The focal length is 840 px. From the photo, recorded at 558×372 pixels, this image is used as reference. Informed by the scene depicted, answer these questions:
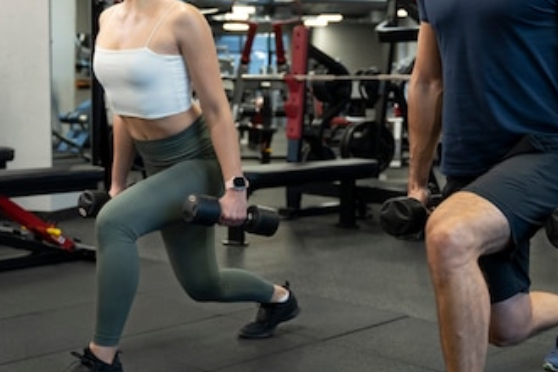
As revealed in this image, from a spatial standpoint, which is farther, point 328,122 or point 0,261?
point 328,122

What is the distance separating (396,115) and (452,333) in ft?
20.6

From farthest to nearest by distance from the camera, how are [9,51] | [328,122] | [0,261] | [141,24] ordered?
[328,122], [9,51], [0,261], [141,24]

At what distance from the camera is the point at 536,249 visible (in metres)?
4.46

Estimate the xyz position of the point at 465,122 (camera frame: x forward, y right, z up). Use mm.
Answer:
(1800, 406, 138)

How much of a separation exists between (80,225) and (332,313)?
2.64m

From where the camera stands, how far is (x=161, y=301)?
132 inches

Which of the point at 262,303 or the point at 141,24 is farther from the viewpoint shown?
the point at 262,303

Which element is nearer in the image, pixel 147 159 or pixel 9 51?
pixel 147 159

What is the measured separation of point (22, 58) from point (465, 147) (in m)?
4.01

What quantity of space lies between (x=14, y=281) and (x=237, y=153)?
6.26ft

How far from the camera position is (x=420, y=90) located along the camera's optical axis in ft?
6.66

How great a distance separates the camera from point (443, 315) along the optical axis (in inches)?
64.9

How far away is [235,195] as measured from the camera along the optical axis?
2.21 meters

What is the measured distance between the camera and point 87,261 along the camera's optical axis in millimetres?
4179

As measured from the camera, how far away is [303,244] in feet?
15.3

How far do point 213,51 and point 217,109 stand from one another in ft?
0.50

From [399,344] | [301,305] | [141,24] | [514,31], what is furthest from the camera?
[301,305]

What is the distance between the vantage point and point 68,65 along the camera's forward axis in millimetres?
8915

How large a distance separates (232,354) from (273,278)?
1193 mm

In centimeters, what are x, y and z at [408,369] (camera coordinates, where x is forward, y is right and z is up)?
(247, 38, -54)

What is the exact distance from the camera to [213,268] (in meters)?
2.44

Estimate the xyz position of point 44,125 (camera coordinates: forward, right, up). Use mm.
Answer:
(5334, -1449, 376)
